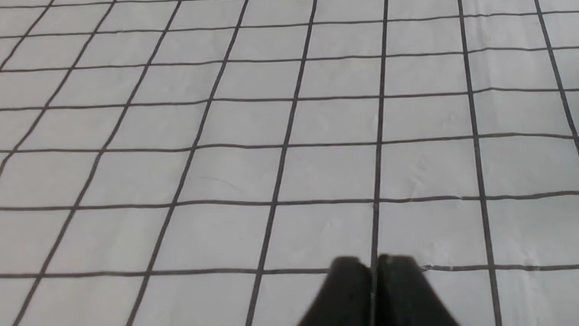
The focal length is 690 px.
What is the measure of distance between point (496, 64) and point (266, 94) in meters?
0.13

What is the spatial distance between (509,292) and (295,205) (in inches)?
4.07

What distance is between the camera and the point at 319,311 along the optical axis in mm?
95

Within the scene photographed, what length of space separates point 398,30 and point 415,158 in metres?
0.12

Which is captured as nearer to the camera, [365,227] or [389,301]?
[389,301]

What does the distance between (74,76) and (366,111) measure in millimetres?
182

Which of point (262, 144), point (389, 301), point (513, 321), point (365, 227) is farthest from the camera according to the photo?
point (262, 144)

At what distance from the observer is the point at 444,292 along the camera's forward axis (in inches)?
10.60

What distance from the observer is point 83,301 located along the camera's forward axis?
0.971 feet

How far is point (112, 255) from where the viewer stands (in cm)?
31.3

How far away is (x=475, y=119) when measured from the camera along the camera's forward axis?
0.34 m

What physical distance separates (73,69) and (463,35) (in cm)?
23.7

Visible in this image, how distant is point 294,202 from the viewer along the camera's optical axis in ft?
1.05

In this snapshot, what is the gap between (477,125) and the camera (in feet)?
1.11

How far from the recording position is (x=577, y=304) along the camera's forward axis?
0.26 m

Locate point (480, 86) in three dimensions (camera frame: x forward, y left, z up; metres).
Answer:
(0.362, -0.103, 0.041)

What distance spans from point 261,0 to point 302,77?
3.96 inches

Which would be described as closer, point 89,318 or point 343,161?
point 89,318

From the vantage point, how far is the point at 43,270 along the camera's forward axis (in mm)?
312

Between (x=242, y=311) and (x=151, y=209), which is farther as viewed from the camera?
(x=151, y=209)

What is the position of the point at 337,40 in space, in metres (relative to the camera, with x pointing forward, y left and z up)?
(0.417, -0.029, 0.074)

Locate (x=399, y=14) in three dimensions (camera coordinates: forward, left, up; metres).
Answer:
(0.430, -0.070, 0.094)

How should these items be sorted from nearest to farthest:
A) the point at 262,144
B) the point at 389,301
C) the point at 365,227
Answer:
the point at 389,301, the point at 365,227, the point at 262,144
